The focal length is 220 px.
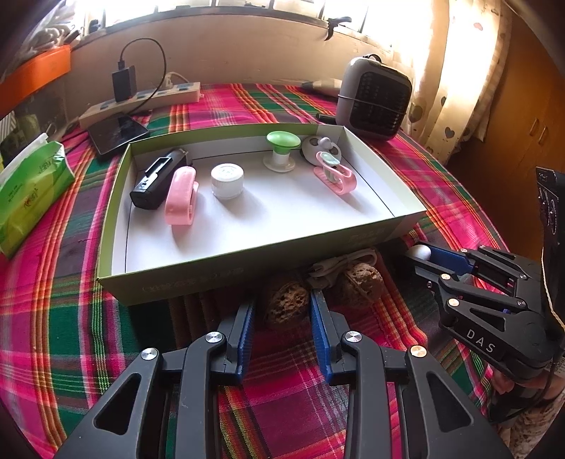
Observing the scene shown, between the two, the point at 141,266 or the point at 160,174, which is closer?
the point at 141,266

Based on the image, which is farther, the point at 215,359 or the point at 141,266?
the point at 141,266

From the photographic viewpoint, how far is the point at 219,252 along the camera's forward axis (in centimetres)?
14.3

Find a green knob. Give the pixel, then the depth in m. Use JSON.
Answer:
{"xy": [280, 148], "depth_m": 0.187}

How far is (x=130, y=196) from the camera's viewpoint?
142 mm

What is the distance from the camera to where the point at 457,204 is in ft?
0.85

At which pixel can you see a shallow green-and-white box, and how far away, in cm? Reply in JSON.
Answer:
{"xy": [198, 279], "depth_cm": 11.0}

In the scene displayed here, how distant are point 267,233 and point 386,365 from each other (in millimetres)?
119

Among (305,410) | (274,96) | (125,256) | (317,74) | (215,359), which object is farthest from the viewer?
(317,74)

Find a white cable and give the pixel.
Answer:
(343,263)

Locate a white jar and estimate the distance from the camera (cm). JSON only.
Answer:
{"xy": [227, 180], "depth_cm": 15.9}

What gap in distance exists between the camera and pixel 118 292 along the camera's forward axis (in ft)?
0.30

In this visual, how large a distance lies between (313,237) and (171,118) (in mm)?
292

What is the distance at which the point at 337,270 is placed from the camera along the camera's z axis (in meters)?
0.14

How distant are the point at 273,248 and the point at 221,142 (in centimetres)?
14.4

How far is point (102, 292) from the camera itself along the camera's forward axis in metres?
0.11

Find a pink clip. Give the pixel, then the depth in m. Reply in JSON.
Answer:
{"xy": [180, 199], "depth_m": 0.137}

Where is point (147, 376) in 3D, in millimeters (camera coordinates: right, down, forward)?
(-45, 45, 51)

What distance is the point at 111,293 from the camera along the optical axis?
8.9 cm

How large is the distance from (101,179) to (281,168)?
200 mm

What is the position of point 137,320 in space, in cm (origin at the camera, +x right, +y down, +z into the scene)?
(-8.8, 4.9, 10.5)

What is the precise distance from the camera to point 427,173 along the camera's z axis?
29.4cm

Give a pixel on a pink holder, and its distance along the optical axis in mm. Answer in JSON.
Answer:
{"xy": [333, 173], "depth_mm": 192}
